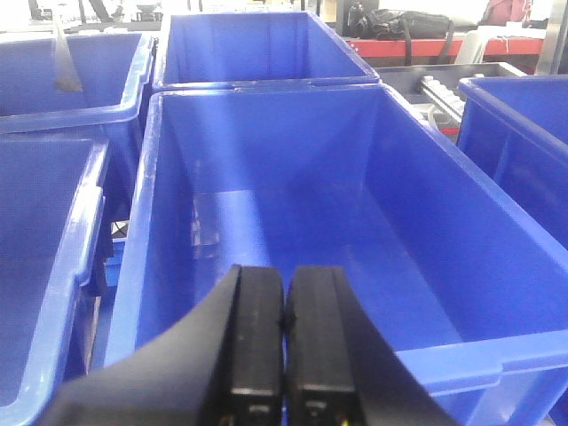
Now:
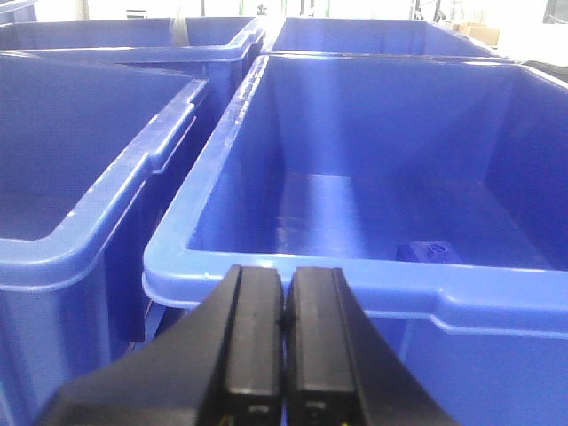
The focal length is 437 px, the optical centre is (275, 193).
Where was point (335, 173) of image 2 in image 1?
[239, 189]
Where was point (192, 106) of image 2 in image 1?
[99, 189]
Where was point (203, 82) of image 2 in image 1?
[104, 147]
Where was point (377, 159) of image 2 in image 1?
[275, 173]
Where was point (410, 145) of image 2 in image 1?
[301, 159]
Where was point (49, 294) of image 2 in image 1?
out of view
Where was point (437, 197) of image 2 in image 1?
[328, 203]
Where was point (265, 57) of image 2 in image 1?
[160, 96]
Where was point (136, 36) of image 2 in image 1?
[16, 63]
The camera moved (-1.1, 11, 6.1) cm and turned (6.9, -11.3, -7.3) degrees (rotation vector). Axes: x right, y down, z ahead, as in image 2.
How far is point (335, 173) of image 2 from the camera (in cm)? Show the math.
In image 1: (239, 189)
Lens distortion: small
With the camera's turn undone = (239, 189) rotated by (-6.9, 11.3, 7.3) degrees = (323, 243)
Shift in y = 243 - 173 = 70 px
Pixels from centre = 243 - 193 = 50 px
Depth = (focal length × move down - pixels from centre × move ahead) / shift = (437 × 11 - 50 × 6.1) / 70 = (4807 - 305) / 70 = 4502 / 70 = 64.3 cm
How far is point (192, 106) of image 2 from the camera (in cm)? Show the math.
In image 1: (99, 189)
Lens distortion: small
With the camera's turn undone = (99, 189) rotated by (-6.9, 11.3, 7.3) degrees = (191, 225)
Shift in y = 225 - 106 = 119 px
Pixels from centre = 225 - 193 = 32 px
Depth = (focal length × move down - pixels from centre × move ahead) / shift = (437 × 11 - 32 × 6.1) / 119 = (4807 - 195.2) / 119 = 4611.8 / 119 = 38.8 cm
